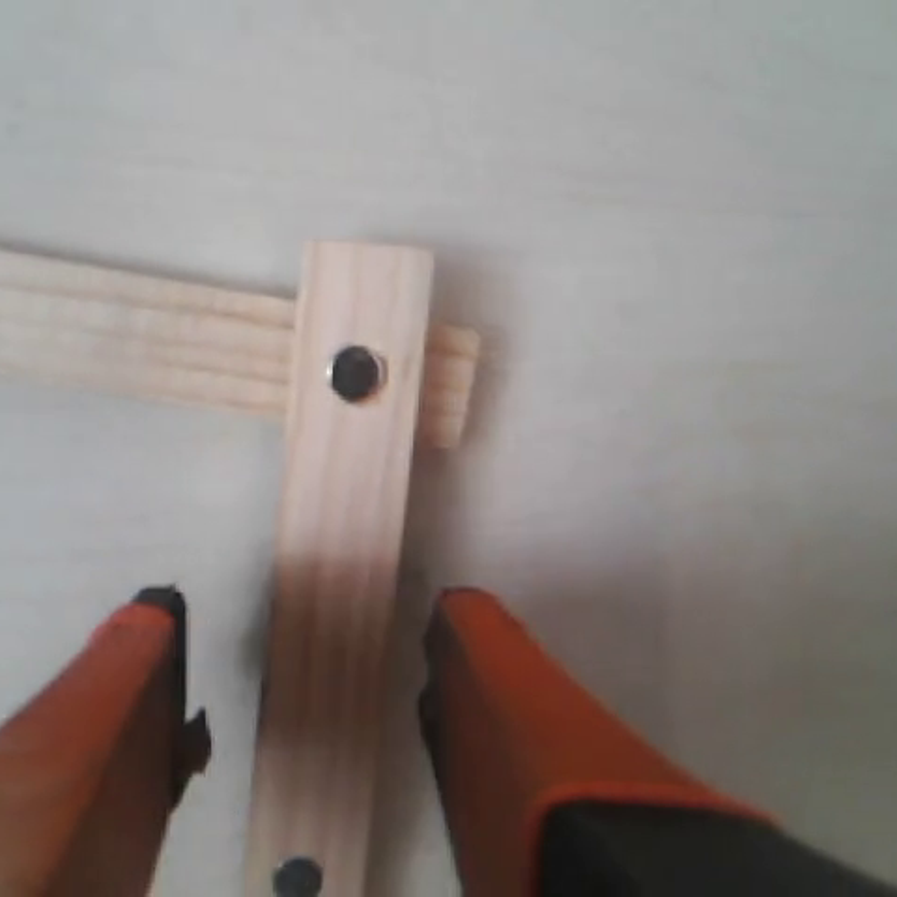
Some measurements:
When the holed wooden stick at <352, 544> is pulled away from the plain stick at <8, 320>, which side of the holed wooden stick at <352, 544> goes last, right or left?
Left.
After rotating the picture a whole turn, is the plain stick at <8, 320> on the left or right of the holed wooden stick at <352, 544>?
Left.
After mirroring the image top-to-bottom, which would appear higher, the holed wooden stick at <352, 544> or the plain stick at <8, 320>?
The holed wooden stick.
